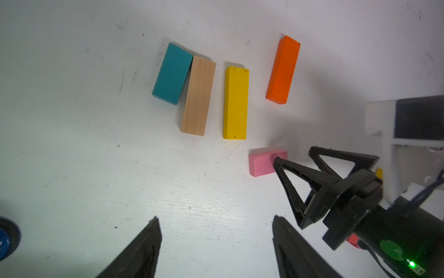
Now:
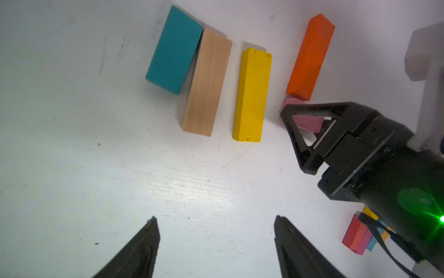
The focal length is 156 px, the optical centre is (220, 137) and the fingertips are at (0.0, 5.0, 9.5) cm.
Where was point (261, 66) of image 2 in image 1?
[240, 79]
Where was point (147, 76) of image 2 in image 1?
[153, 92]
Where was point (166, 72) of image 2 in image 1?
[166, 89]
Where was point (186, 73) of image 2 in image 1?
[182, 88]
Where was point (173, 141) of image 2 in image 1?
[174, 141]
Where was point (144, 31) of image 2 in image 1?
[151, 61]
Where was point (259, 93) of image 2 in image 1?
[241, 100]
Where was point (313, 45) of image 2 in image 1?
[283, 60]
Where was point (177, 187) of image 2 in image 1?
[179, 180]
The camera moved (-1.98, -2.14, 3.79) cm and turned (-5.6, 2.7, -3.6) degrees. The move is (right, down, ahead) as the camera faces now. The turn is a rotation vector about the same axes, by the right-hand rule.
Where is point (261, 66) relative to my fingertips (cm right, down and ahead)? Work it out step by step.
Match in image 1: (240, 79)
Lens distortion: small
Corrected for the turn = (240, 79) rotated by (5.6, -2.7, 3.6) degrees = (237, 63)
Shift in x = 237 − 261 = -24 px
Pixels from centre = 237 − 220 = 17 px
Depth = (focal length × move right − pixels from centre × move ahead) ÷ shift = (156 × (-1.98) − 17 × 3.79) ÷ (-24) = (-308.88 − 64.43) ÷ (-24) = -373.31 ÷ (-24) = 15.6 cm
Right of the camera ≈ 4.1 cm
Down from the camera ≈ -6.6 cm
From the fingertips = (right, down, depth) − fingertips = (4.1, -6.6, 15.6) − (0.0, 5.0, 9.5) = (4.1, -11.6, 6.1) cm
Would the fingertips close on that exact spot? no
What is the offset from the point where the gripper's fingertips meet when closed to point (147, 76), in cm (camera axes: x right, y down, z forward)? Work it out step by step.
Match in image 1: (153, 92)
Lens distortion: small
Corrected for the turn = (153, 92) rotated by (5.6, -2.7, 3.6) degrees = (145, 69)
Shift in y = 69 − 76 = -7 px, too small to triangulate
Estimated depth ≈ 12.8 cm
Right of the camera ≈ -6.0 cm
Down from the camera ≈ -4.7 cm
From the fingertips = (right, down, depth) − fingertips = (-6.0, -4.7, 12.8) − (0.0, 5.0, 9.5) = (-6.0, -9.7, 3.3) cm
Would the fingertips close on that exact spot? no
